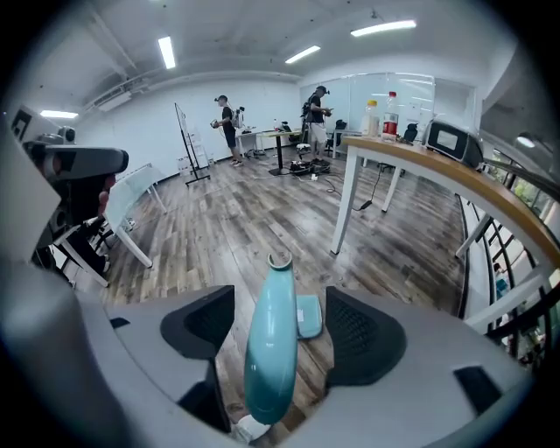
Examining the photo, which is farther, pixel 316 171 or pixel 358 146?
pixel 316 171

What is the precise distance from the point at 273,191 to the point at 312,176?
747 mm

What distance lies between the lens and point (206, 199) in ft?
6.171

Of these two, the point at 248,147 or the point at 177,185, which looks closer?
the point at 177,185

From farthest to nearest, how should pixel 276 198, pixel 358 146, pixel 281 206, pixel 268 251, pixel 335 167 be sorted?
pixel 335 167 → pixel 276 198 → pixel 281 206 → pixel 268 251 → pixel 358 146

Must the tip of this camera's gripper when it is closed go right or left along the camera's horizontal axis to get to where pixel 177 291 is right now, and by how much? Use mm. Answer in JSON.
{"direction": "left", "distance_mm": 746}

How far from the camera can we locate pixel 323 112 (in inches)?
80.91

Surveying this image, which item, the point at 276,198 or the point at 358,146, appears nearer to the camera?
the point at 358,146

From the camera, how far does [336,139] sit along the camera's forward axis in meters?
2.924

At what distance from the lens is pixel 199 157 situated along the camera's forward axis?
3.536m

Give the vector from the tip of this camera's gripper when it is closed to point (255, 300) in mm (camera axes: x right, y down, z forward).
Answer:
(-133, 419, 621)

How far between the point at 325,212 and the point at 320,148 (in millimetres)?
1910

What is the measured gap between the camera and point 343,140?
1.622 ft

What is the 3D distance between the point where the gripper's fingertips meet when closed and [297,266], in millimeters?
833

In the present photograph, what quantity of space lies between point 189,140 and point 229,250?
12.890ft

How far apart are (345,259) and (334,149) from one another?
3206 millimetres

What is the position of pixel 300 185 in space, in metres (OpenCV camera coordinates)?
(0.317, -0.544, 1.897)

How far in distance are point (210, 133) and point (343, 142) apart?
4.618 meters

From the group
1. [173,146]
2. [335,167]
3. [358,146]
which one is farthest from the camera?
[173,146]

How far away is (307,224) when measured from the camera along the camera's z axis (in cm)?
121.6

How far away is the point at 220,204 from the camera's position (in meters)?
1.703

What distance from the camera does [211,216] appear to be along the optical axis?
1.492m

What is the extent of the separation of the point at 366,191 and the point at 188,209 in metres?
2.563

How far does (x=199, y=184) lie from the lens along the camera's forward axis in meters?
2.533

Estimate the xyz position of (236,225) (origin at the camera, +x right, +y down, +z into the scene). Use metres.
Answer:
(-0.433, 0.026, 1.315)

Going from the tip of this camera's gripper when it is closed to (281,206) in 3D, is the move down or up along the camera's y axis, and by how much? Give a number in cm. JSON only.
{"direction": "up", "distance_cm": 23.4}

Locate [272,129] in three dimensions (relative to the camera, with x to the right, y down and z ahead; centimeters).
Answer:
(-24.1, -347.9, 430.5)
